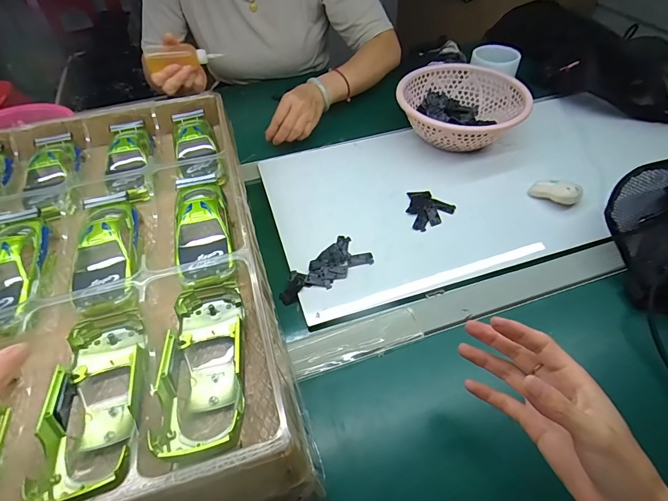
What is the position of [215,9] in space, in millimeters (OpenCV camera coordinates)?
(-233, -472, 749)

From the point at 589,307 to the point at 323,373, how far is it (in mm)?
328

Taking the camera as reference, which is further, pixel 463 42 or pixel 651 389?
pixel 463 42

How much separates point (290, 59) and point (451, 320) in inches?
25.67

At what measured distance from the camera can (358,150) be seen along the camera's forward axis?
64.7 centimetres

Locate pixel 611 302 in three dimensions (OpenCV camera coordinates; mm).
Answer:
(324, 61, 445)

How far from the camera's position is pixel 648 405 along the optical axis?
38.8cm

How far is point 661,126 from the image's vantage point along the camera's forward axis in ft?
2.26

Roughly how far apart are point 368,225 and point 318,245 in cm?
7.7

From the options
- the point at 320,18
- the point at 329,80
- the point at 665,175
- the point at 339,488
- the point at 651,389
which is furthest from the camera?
the point at 320,18

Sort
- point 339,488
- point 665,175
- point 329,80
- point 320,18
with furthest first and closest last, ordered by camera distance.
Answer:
1. point 320,18
2. point 329,80
3. point 665,175
4. point 339,488

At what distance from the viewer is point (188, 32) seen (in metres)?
0.80

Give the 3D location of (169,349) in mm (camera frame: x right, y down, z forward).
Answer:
(-115, 69, 268)

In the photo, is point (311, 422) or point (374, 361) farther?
point (374, 361)

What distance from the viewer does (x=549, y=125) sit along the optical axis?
0.72 meters

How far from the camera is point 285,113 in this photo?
0.63m

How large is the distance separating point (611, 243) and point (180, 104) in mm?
570

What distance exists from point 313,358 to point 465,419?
0.16m

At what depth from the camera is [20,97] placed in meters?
1.52

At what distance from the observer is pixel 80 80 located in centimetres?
164.5

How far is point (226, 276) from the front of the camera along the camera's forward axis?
331 millimetres

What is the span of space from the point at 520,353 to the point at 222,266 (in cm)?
25.5

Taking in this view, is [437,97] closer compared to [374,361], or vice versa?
[374,361]
